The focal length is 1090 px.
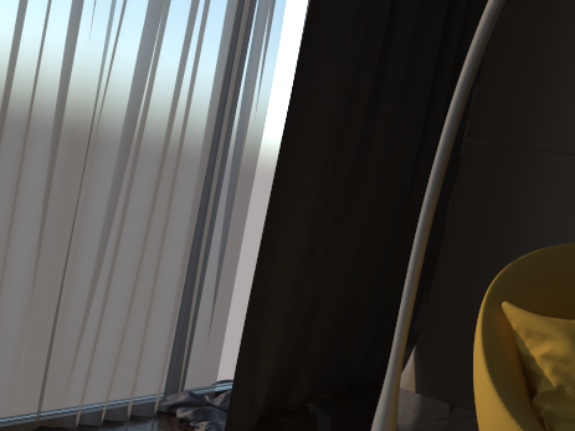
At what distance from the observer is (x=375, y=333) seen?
543 centimetres

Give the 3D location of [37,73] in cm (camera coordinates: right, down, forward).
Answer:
(-74, -42, 337)

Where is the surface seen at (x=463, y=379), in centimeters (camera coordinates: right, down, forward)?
(92, 86, 565)

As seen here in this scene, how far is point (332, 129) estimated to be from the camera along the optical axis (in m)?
4.25

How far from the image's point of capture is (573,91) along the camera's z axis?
212 inches

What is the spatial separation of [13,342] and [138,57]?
1020 millimetres

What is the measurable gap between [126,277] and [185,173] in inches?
19.2

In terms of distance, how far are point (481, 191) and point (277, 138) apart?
1.35 m

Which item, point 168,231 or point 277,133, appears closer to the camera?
point 168,231

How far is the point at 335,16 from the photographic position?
422 centimetres

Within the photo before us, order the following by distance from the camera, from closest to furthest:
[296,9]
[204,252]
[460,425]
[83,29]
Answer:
[83,29] → [204,252] → [296,9] → [460,425]

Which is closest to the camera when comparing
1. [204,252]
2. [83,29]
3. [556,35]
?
[83,29]

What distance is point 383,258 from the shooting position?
5113 millimetres

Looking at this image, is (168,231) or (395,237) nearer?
(168,231)

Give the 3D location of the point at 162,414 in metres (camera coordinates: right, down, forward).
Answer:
(-0.49, 0.78, 4.35)

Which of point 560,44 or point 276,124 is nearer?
point 276,124

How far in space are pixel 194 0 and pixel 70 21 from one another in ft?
2.15

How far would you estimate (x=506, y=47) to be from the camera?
5.69m

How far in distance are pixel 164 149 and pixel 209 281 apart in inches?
27.7

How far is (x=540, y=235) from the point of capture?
543cm

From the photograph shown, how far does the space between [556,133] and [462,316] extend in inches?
42.5

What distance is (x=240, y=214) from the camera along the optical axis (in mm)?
4582

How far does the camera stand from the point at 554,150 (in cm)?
543
